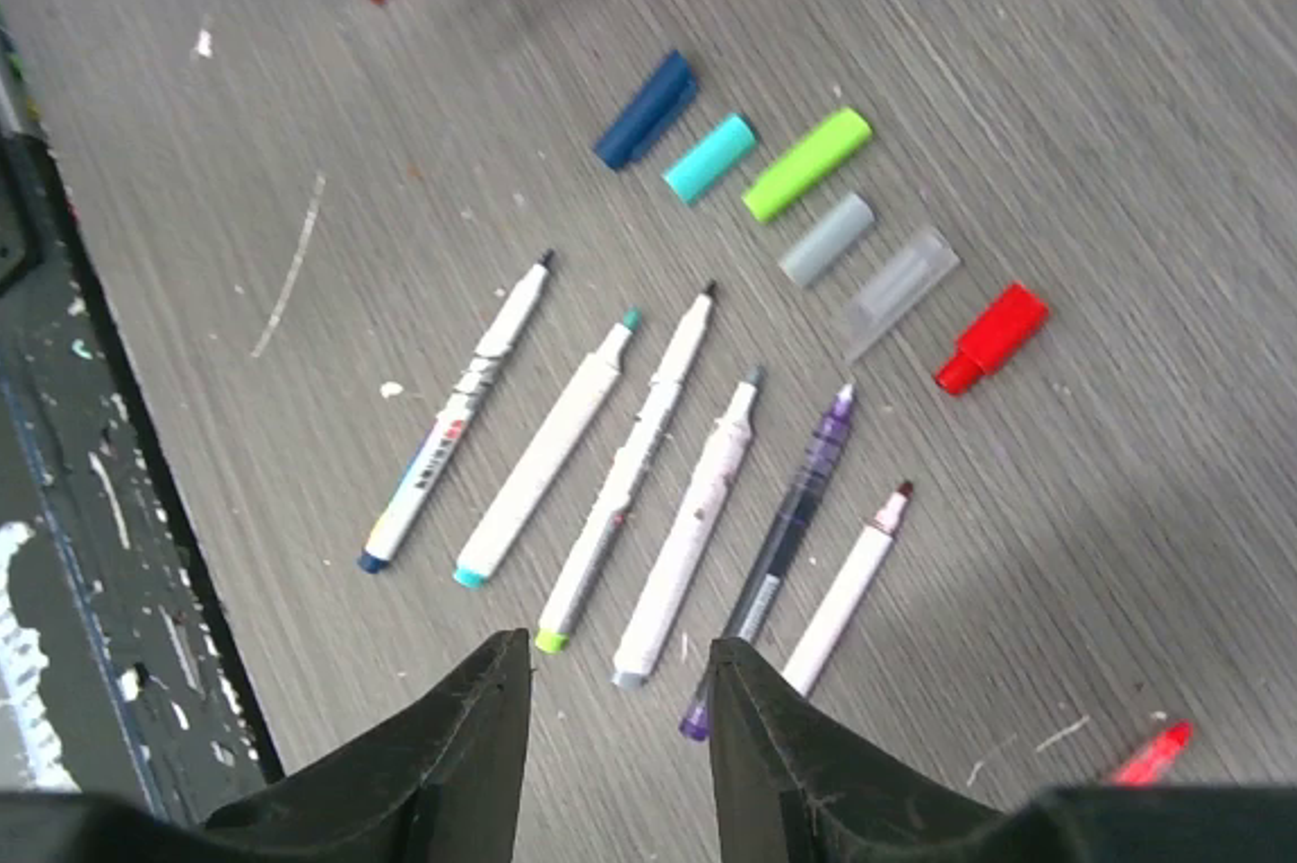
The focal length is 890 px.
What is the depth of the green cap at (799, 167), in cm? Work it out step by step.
True span ≈ 4.1 cm
Edge pixels: (751, 208), (860, 118)
Apparent span = sqrt((860 - 751)^2 + (208 - 118)^2) = 141 px
Depth = focal length * true span / apparent span = 890 * 4.1 / 141 = 25.9 cm
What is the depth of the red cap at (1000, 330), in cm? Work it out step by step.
True span ≈ 3.4 cm
Edge pixels: (944, 387), (1035, 296)
Apparent span = sqrt((1035 - 944)^2 + (387 - 296)^2) = 129 px
Depth = focal length * true span / apparent span = 890 * 3.4 / 129 = 23.5 cm
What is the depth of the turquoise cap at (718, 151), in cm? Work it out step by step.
True span ≈ 3.0 cm
Edge pixels: (674, 191), (747, 126)
Apparent span = sqrt((747 - 674)^2 + (191 - 126)^2) = 98 px
Depth = focal length * true span / apparent span = 890 * 3.0 / 98 = 27.2 cm
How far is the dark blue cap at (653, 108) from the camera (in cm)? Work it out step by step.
True span ≈ 4.0 cm
Edge pixels: (608, 166), (687, 67)
Apparent span = sqrt((687 - 608)^2 + (166 - 67)^2) = 127 px
Depth = focal length * true span / apparent span = 890 * 4.0 / 127 = 28.0 cm
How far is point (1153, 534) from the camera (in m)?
0.241
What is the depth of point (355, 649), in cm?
34.3
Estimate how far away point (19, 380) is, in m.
0.422
